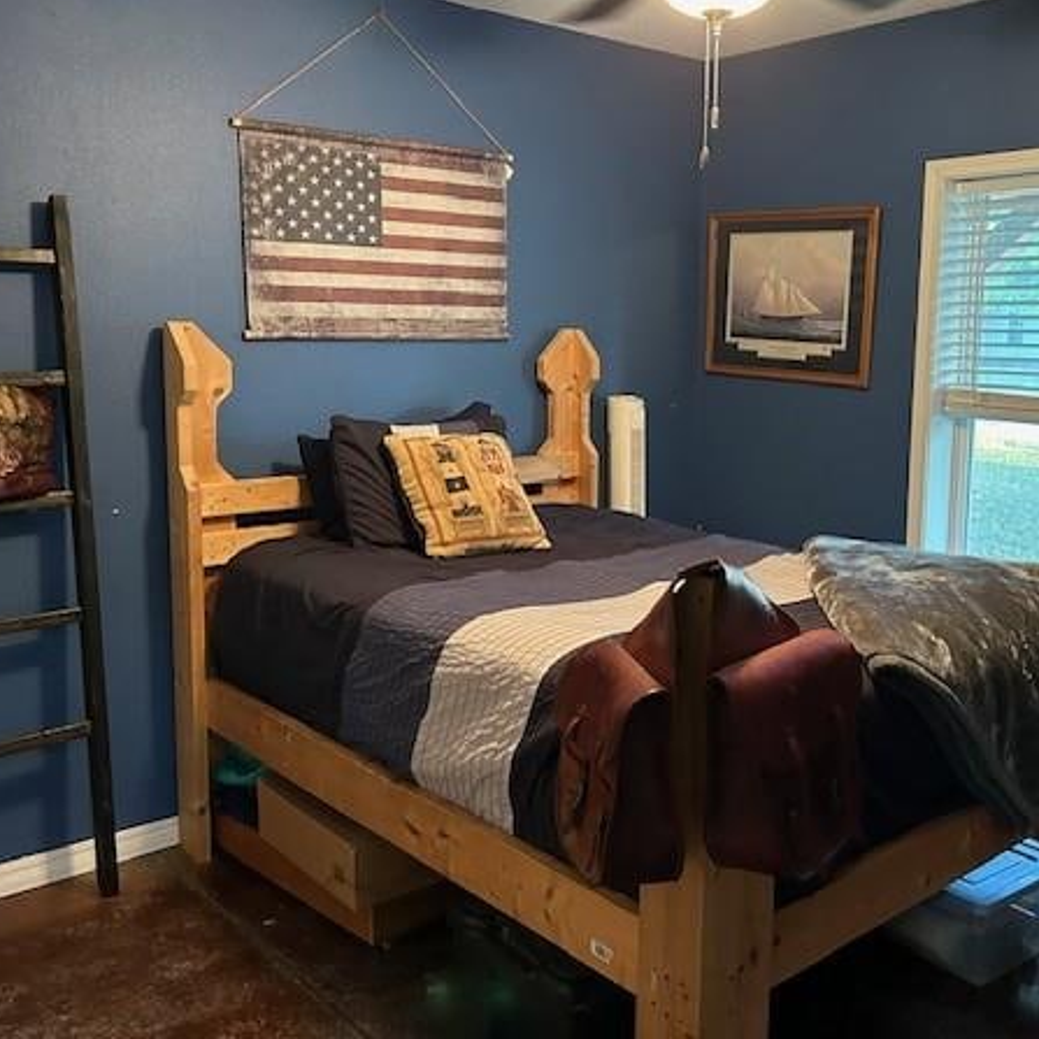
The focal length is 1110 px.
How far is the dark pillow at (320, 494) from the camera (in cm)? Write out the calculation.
Edge pixels: (312, 435), (332, 540)
True size ≈ 29.3 cm
Apparent size = √((332 − 312)² + (540 − 435)²) = 107 px
Distance = focal length × true size / apparent size = 1110 × 29.3 / 107 = 304.0 cm
